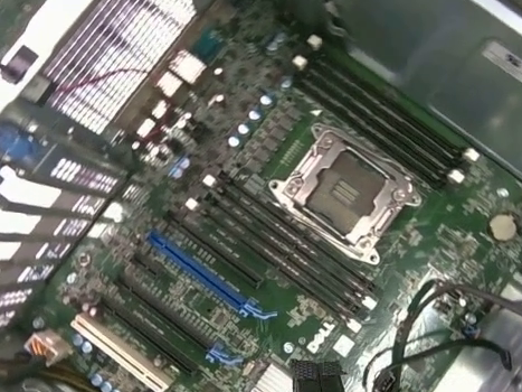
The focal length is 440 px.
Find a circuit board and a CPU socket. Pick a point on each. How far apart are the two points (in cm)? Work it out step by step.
Circuit board: at (203, 267), depth ≈ 33.9 cm
CPU socket: at (343, 190), depth ≈ 34.2 cm
Gap across the image ≈ 12.3 cm
Depth gap = 34.2 − 33.9 = 0.3 cm
Straight-line distance = √(gap across the image² + depth gap²) = √(12.3² + 0.3²) = 12.3 cm
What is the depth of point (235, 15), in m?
0.34
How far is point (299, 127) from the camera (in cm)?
34.8
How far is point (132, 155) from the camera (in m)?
0.34
